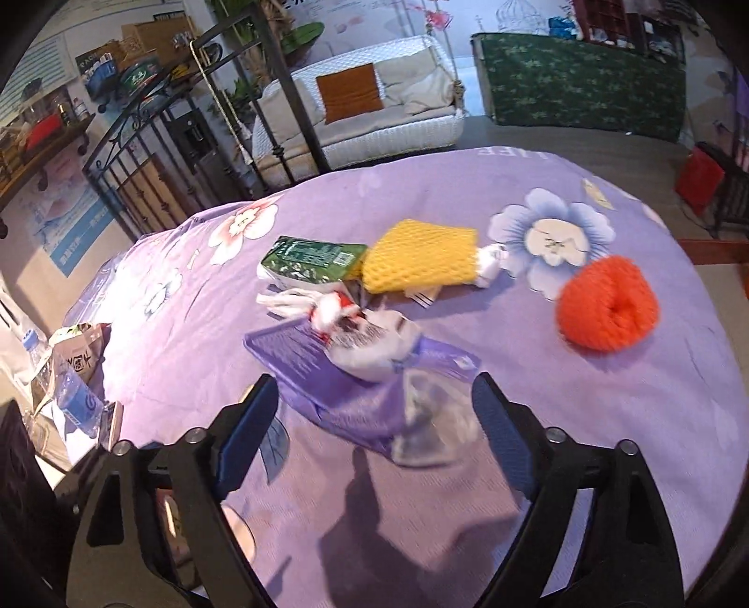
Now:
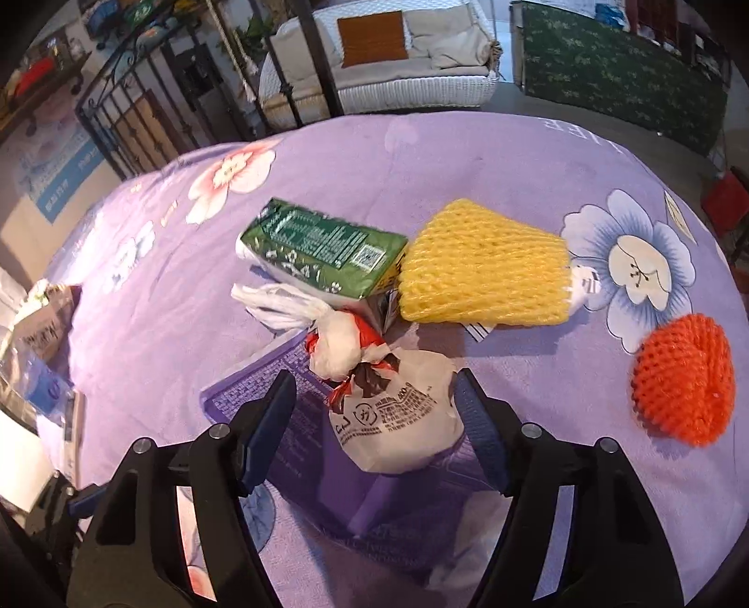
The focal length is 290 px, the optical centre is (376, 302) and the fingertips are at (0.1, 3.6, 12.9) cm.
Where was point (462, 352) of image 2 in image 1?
[415, 315]
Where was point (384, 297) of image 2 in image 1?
[357, 284]
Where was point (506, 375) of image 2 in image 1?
[451, 328]
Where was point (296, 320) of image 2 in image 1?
[302, 308]
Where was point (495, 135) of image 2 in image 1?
[439, 169]
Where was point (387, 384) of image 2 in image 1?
[358, 326]
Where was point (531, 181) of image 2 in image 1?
[464, 198]
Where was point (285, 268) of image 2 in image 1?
[293, 276]
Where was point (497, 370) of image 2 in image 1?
[443, 324]
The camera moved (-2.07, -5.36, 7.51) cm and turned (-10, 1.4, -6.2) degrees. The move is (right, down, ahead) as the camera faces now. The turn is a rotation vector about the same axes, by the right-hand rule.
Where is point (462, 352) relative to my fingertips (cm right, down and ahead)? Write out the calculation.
Same point in image 1: (415, 315)
Lens distortion: small
Without the rotation = (415, 315) rotated by (10, -1.4, 6.2) degrees = (409, 268)
Disparity in y = 268 - 352 = -84 px
Pixels from centre = 268 - 302 = -34 px
Depth = (focal length · move down - pixels from centre · move ahead) / disparity = (290 · (-5.36) - (-34) · 7.51) / (-84) = (-1554.4 - (-255.34)) / (-84) = -1299.06 / (-84) = 15.5 cm
Right of the camera ≈ 4.8 cm
Down from the camera ≈ 2.8 cm
From the fingertips = (right, down, depth) - fingertips = (4.8, 2.8, 15.5) - (0.1, 3.6, 12.9) = (4.7, -0.8, 2.6) cm
Between the fingers? no
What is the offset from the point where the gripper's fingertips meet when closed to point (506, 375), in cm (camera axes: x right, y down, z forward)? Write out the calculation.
Same point in image 1: (451, 328)
Lens distortion: too large to triangulate
Estimated depth ≈ 14.3 cm
Right of the camera ≈ 7.1 cm
Down from the camera ≈ 4.0 cm
From the fingertips = (right, down, depth) - fingertips = (7.1, 4.0, 14.3) - (0.1, 3.6, 12.9) = (7.0, 0.4, 1.4) cm
Between the fingers? no
